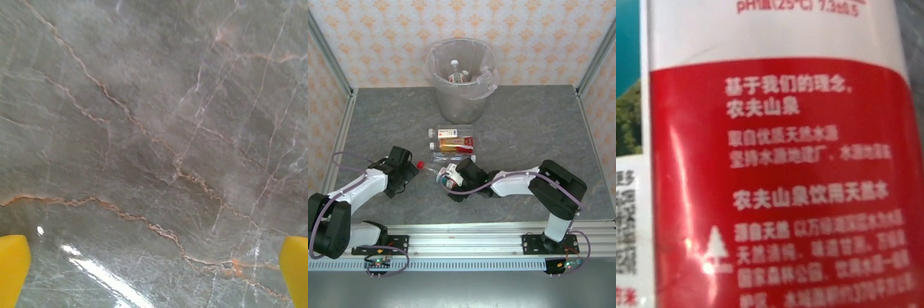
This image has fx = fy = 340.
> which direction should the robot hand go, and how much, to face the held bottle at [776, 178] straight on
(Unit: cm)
The move is 0.7 centimetres to the right and 4.1 centimetres up.
